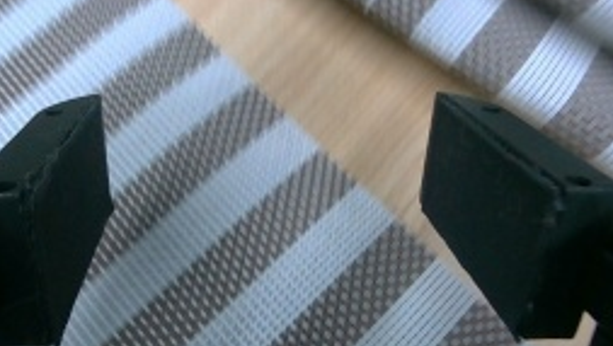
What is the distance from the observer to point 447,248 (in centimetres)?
12.1

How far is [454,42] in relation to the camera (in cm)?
12.2

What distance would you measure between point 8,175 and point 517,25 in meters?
0.108

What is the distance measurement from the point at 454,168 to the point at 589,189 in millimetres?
26

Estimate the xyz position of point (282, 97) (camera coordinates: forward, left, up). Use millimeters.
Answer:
(127, 6, 18)

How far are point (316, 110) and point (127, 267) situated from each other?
0.057 m

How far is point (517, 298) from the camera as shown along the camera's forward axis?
0.279ft

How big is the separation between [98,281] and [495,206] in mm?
80

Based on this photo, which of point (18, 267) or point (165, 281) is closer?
point (18, 267)

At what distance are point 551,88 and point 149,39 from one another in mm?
93

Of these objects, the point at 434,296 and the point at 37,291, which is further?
the point at 434,296

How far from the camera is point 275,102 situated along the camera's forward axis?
0.126 meters

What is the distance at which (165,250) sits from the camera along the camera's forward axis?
0.370 feet

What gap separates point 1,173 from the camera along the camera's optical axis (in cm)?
7.1

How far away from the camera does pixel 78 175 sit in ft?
0.279

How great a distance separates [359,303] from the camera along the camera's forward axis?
11.5cm

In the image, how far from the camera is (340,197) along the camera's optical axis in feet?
0.398

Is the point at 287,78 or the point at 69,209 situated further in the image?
the point at 287,78

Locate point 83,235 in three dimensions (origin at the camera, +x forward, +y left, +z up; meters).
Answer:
(0.087, 0.039, -0.011)

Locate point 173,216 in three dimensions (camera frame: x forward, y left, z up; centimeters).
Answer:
(11.5, 3.0, -1.0)

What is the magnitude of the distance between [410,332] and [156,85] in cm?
8.0
